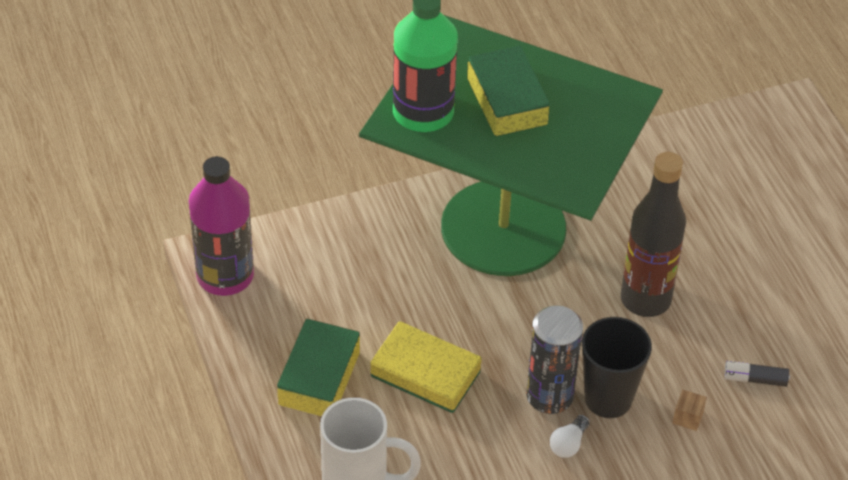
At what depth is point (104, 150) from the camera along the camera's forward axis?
337.9 cm

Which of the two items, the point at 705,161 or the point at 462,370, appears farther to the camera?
the point at 705,161

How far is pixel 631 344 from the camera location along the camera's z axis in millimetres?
2216

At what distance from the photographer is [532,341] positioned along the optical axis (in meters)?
2.17

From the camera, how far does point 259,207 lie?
10.842 ft

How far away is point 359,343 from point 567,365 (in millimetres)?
248

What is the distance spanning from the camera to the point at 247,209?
2.26m

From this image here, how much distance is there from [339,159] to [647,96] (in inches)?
46.03

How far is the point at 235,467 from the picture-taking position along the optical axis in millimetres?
2976

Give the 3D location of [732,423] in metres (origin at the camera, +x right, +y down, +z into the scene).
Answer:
(0.340, 0.202, 2.235)

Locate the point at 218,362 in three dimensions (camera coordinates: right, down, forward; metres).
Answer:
(-0.230, 0.137, 2.274)

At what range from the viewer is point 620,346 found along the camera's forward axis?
87.66 inches

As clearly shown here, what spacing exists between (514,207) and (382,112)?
25.3 centimetres

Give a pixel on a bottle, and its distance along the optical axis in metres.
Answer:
(655, 242), 2.229 metres

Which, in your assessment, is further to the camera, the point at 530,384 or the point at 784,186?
the point at 784,186

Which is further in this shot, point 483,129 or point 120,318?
point 120,318

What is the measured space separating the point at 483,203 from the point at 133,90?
3.963 ft

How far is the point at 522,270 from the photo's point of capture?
236.0cm
